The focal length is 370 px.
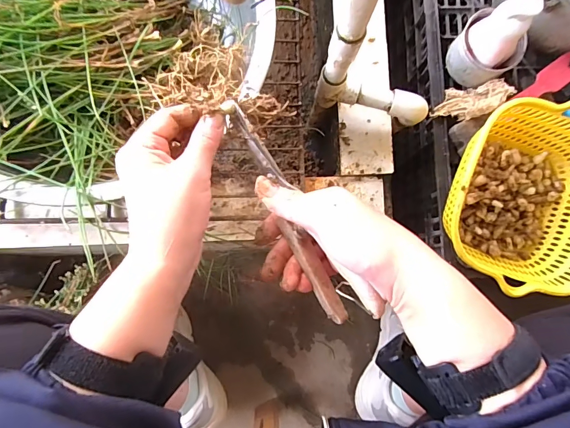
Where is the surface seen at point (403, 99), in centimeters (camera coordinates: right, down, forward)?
(14.7, -14.3, 46.3)

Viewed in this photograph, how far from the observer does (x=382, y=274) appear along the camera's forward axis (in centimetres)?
24.6

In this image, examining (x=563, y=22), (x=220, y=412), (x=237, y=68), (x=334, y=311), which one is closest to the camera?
(x=334, y=311)

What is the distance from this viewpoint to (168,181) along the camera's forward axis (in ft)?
0.85

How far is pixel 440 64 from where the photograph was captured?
51.6cm

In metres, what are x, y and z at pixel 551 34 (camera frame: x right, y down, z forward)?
(0.348, -0.234, 0.483)

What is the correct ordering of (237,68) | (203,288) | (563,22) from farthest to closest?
(203,288) → (563,22) → (237,68)

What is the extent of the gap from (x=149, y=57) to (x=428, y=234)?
1.448 ft

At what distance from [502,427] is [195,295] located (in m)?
0.59

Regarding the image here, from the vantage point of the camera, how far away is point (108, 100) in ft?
1.33

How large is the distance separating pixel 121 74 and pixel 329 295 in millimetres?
325

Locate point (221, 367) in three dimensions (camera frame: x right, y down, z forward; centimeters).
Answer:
(-12.2, 29.6, 71.9)

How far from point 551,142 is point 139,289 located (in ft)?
1.63

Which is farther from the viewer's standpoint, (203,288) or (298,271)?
(203,288)

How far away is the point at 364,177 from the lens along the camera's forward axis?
498 millimetres

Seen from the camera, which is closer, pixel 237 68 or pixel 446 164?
pixel 237 68

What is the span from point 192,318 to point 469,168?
552 millimetres

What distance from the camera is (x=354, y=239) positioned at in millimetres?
250

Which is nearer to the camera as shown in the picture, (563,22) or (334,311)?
(334,311)

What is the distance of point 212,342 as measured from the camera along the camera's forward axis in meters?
0.72

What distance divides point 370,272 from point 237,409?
1.920ft

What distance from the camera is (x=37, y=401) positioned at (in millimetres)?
205

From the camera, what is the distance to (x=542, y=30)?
0.49m
